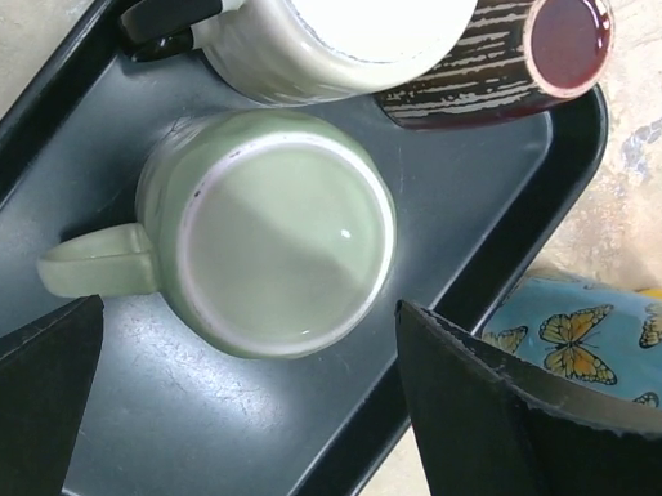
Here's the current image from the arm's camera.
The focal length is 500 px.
Q1. Would turning the camera right swing it away from or toward the black tray at (x=198, y=437)? Answer in JSON.
A1. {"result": "away from"}

Q2. After spinning the image a half circle, would the black tray at (x=198, y=437) lie left or right of centre? Answer in JSON.
A2. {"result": "right"}

